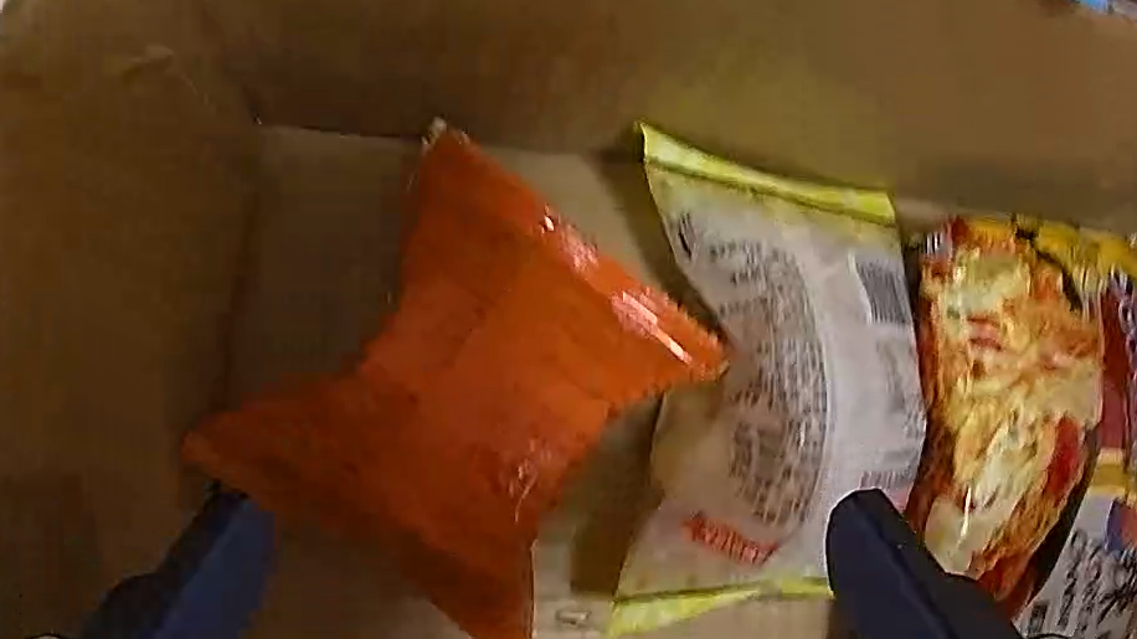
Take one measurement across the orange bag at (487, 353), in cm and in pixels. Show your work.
Real size: about 7.7 cm
Opposite edges: (363, 536), (573, 229)
Size in the image = sqrt((573 - 363)^2 + (536 - 229)^2) = 372 px
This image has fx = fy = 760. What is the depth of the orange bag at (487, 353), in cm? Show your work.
Distance = focal length * real size / size in the image = 760 * 7.7 / 372 = 15.7 cm
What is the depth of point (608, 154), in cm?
18.8
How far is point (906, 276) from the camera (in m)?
0.18
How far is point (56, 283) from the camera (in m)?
0.10
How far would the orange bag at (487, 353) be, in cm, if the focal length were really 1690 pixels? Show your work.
Distance = focal length * real size / size in the image = 1690 * 7.7 / 372 = 35.0 cm
